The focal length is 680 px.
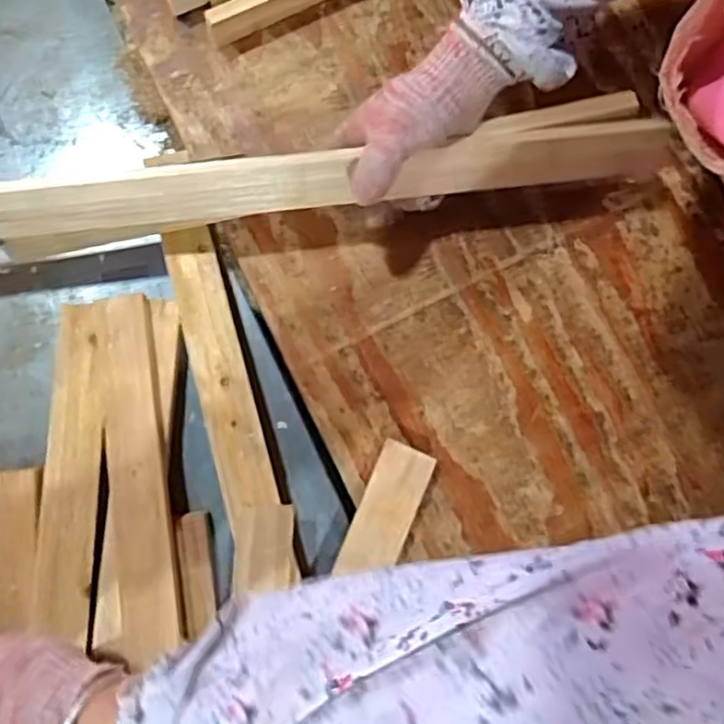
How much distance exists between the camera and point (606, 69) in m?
0.564

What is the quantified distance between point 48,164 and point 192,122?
0.130 m

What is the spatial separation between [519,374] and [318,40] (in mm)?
326

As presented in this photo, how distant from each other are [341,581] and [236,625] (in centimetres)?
6.8

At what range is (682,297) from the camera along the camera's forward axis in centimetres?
57.6

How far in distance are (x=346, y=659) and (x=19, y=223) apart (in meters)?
0.354

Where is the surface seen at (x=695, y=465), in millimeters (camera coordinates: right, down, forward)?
(260, 76, 577)

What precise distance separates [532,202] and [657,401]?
18.7cm

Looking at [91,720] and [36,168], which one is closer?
[91,720]

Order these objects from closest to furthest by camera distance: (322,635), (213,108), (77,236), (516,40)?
(322,635)
(516,40)
(77,236)
(213,108)

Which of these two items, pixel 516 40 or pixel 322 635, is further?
pixel 516 40

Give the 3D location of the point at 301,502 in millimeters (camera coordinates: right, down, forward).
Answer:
(-49, 106, 558)

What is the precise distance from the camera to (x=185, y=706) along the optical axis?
1.159ft

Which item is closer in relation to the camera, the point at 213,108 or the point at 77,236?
the point at 77,236

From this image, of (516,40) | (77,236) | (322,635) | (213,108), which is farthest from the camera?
(213,108)

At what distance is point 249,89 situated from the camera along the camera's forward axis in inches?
21.56

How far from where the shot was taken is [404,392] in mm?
558

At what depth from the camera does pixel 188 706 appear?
0.353 meters

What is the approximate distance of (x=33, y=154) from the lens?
21.53 inches

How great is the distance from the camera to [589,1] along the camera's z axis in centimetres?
42.5

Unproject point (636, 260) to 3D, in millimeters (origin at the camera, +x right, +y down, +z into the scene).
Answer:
(225, -87, 572)

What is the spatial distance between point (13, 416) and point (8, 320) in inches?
3.09

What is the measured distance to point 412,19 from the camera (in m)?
0.559
